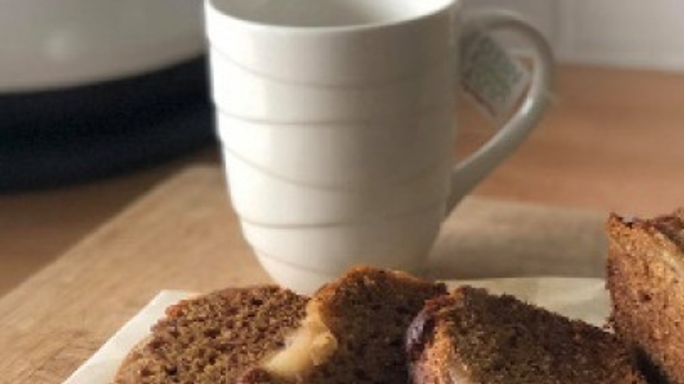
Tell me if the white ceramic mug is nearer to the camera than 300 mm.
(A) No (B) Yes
(A)
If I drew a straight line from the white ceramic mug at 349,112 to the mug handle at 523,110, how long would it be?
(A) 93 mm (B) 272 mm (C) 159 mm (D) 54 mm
(A)
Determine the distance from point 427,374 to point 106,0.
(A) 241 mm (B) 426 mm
(A)
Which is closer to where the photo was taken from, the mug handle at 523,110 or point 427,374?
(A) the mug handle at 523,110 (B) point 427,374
(B)
